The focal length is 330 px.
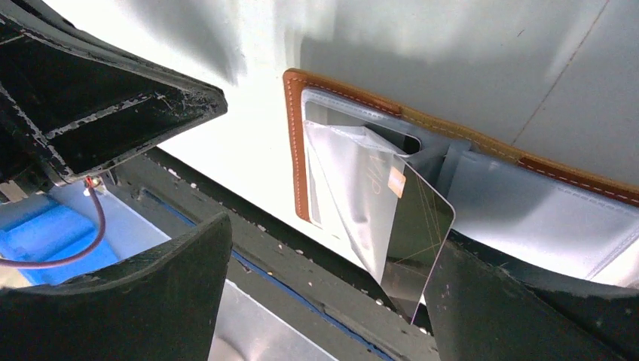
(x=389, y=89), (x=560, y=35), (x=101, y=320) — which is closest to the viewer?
(x=101, y=320)

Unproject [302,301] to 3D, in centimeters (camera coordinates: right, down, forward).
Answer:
(-1.7, 10.3, 27.8)

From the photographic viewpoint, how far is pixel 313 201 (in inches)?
7.35

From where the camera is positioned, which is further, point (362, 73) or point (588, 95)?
point (362, 73)

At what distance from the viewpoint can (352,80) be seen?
0.14 metres

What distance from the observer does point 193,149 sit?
0.25 metres

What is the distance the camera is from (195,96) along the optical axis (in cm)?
16.6

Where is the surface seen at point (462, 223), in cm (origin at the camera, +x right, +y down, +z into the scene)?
(6.0, 1.8, 13.8)

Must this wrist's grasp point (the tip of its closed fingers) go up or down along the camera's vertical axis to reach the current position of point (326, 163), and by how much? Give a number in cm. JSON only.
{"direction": "up", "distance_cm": 2.6}

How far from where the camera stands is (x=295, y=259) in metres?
0.25

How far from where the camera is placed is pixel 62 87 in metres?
0.14

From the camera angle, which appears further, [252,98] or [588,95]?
[252,98]

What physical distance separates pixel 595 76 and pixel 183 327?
14.5 centimetres

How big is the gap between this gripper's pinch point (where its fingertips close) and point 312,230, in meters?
0.07

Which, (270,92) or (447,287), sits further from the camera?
(270,92)

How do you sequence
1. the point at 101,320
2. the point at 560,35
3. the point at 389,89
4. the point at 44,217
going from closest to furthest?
the point at 101,320
the point at 560,35
the point at 389,89
the point at 44,217

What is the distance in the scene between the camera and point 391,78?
132mm

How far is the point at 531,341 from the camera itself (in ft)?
0.21

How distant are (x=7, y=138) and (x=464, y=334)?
19.7 centimetres

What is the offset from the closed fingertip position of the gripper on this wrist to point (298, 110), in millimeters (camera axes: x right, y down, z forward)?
(-11, -52, 9)

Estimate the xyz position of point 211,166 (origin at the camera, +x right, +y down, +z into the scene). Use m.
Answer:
(-0.085, -0.012, 0.248)

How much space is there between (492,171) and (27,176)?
0.19m

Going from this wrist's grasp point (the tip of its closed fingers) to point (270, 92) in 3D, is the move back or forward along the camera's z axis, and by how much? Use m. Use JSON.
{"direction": "forward", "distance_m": 0.023}

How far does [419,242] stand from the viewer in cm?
12.5

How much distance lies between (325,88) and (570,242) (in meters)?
0.12

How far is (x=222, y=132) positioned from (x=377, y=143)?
0.417 feet

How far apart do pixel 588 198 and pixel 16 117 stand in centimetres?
22.4
